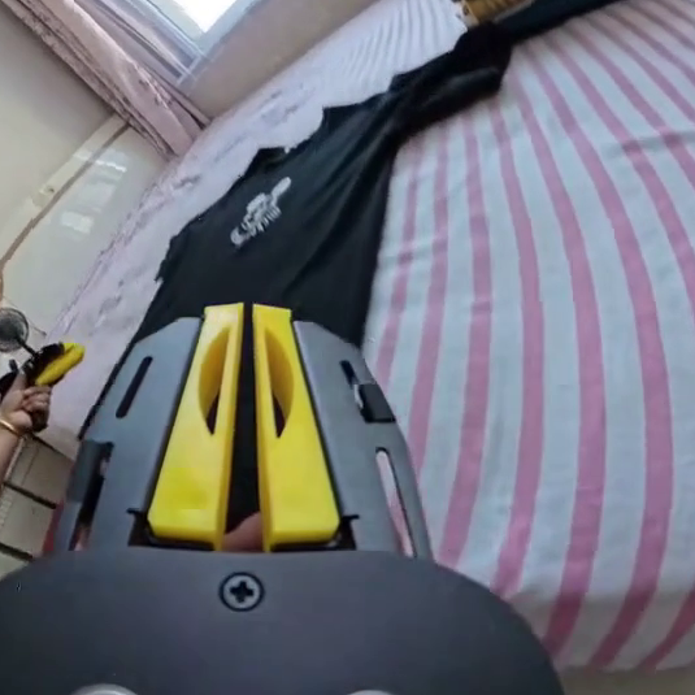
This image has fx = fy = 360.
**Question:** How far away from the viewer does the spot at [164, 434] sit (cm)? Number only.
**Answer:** 6.9

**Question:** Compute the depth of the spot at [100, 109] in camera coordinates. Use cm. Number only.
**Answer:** 163.5

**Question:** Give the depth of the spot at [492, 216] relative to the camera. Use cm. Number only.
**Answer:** 27.7

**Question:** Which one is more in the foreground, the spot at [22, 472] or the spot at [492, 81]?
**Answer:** spot at [492, 81]

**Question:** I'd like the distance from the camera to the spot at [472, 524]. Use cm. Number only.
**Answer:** 18.3

